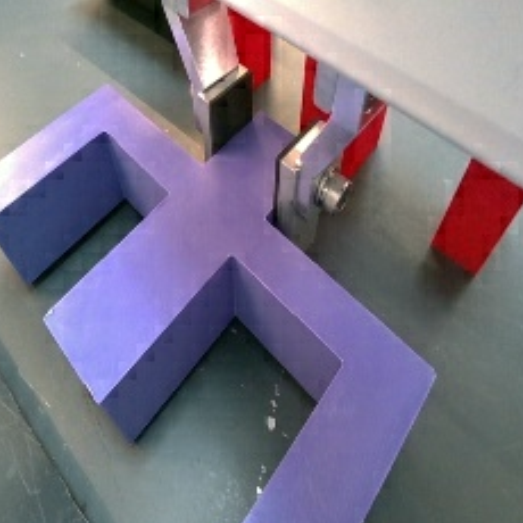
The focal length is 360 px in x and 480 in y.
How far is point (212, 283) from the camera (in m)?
0.120
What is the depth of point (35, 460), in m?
0.110
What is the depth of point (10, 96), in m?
0.216
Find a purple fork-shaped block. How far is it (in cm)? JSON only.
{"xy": [205, 253], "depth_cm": 12.2}
